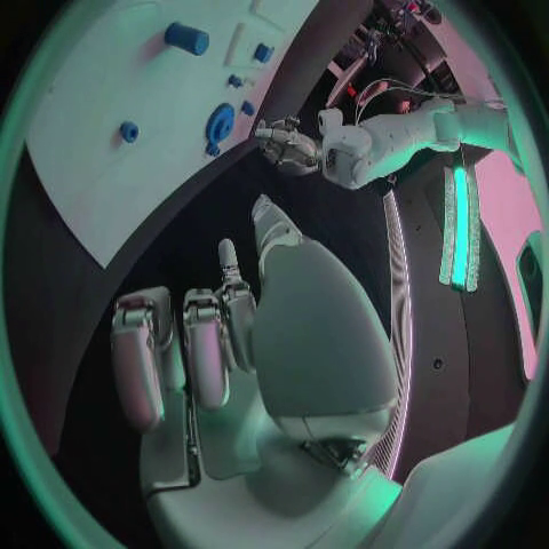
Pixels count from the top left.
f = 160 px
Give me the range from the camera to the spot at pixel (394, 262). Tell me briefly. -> Around 144.4cm.
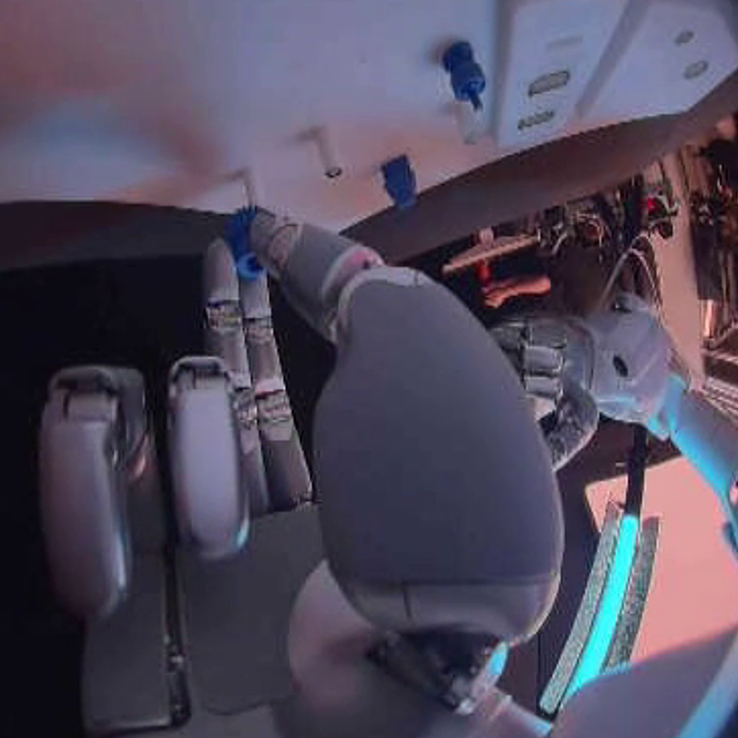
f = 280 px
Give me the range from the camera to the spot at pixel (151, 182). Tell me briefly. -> Around 8.4cm.
